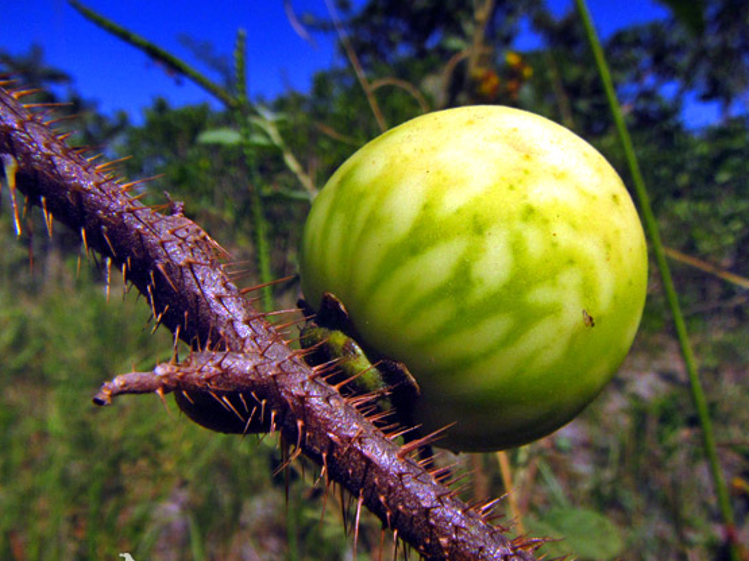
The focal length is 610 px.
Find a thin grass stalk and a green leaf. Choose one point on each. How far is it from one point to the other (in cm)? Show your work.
Thin grass stalk: pixel (251, 173), depth ≈ 18.9 cm
Green leaf: pixel (579, 533), depth ≈ 25.1 cm
Difference in the image plane ≈ 18.2 cm
Depth difference = 25.1 − 18.9 = 6.2 cm
Straight-line distance = √(difference in the image plane² + depth difference²) = √(18.2² + 6.2²) = 19.2 cm
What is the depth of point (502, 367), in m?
0.14
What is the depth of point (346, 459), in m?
0.12
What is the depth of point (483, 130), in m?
0.15
